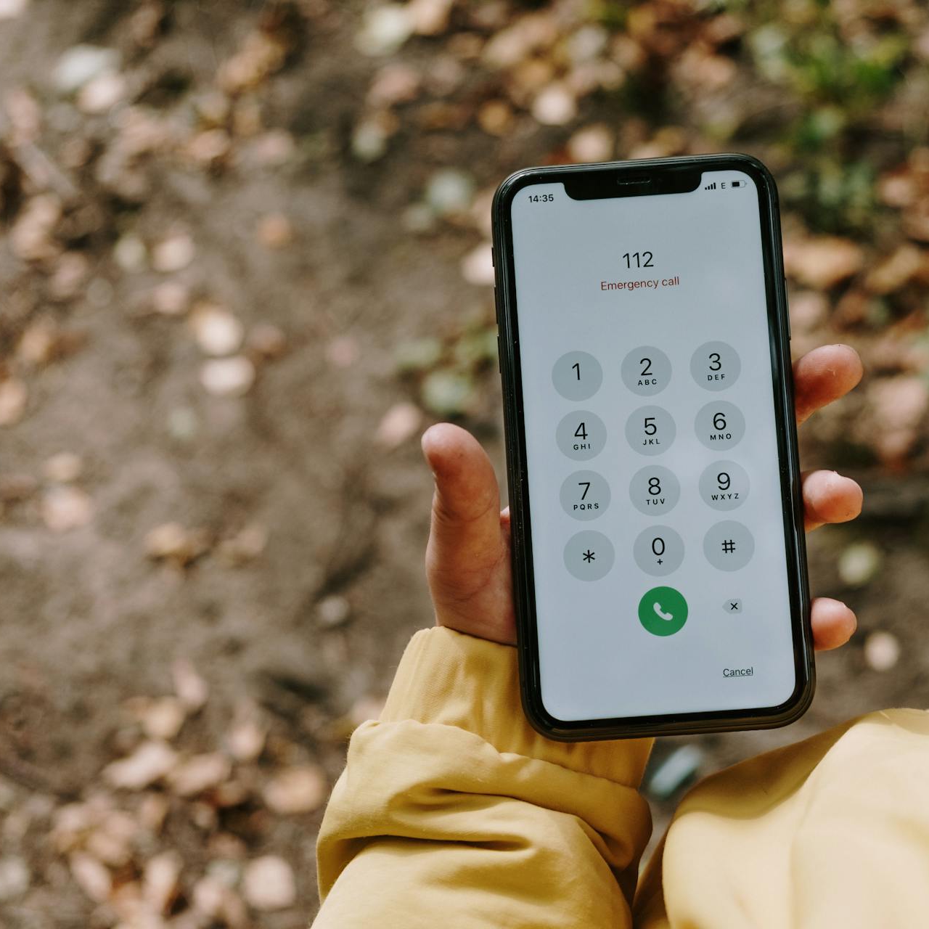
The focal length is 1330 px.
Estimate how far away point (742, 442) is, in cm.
34.8
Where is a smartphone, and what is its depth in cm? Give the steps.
Position in the image: (651, 447)
Endpoints: (630, 163), (672, 731)
Size in the image = sqrt((672 - 630)^2 + (731 - 163)^2) = 570 px
Actual size ≈ 14.8 cm
Depth = focal length * actual size / size in the image = 1330 * 14.8 / 570 = 34.5 cm
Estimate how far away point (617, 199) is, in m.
0.347
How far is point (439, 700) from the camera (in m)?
0.331
